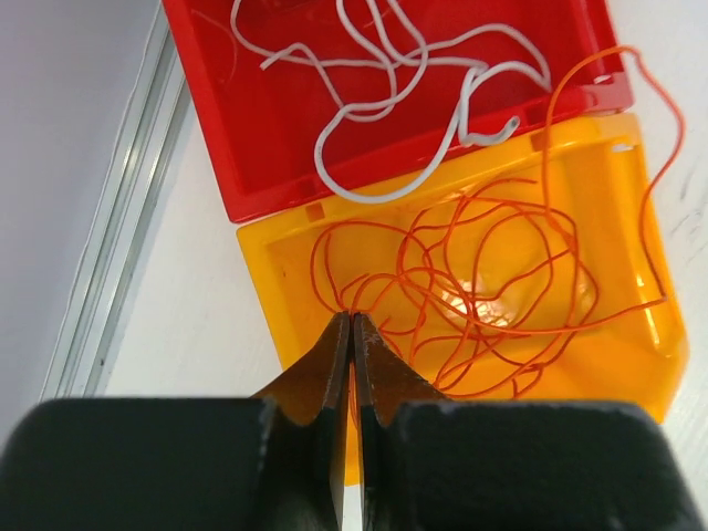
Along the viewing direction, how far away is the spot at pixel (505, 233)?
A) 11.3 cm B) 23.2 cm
B

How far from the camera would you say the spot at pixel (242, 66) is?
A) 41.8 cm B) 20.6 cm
B

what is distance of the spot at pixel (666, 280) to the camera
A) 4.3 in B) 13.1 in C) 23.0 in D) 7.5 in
D

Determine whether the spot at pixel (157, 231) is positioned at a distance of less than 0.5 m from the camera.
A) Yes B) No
A

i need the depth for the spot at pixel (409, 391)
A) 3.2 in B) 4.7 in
A

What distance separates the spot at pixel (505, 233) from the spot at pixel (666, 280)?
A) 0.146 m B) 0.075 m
B

